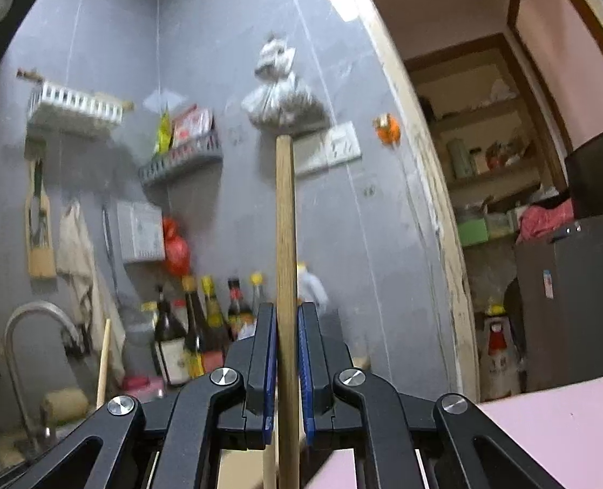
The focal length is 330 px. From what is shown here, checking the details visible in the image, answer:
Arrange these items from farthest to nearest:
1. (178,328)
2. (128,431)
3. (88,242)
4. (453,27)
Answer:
(453,27), (178,328), (88,242), (128,431)

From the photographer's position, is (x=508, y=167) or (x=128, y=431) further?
(x=508, y=167)

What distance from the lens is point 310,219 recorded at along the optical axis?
804 millimetres

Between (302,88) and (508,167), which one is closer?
(302,88)

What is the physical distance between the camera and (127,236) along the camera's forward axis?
78.6 cm

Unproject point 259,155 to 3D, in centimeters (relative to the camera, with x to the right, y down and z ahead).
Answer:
(-11.0, -23.7, 86.1)

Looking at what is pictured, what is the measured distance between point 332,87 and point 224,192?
1.360 feet

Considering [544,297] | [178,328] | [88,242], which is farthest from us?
[544,297]

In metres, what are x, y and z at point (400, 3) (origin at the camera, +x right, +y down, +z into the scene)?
(0.638, -1.457, 1.574)

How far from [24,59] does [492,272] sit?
7.536ft

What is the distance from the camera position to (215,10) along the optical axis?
0.933 meters

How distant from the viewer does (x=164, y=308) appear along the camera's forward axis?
0.770 metres

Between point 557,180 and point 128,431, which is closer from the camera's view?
point 128,431

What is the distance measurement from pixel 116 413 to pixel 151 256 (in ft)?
2.761

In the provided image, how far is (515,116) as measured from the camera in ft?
5.428

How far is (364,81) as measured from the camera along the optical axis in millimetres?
739

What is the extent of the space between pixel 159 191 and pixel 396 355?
0.835 meters

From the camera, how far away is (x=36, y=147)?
601 millimetres

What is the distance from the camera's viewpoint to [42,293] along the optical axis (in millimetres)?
573

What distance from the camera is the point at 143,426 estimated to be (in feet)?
0.209

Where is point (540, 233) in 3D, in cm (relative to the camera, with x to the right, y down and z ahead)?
(118.8, -3.8, 134.0)

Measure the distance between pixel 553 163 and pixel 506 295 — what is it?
2.672ft

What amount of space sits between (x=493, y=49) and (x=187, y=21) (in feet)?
5.990
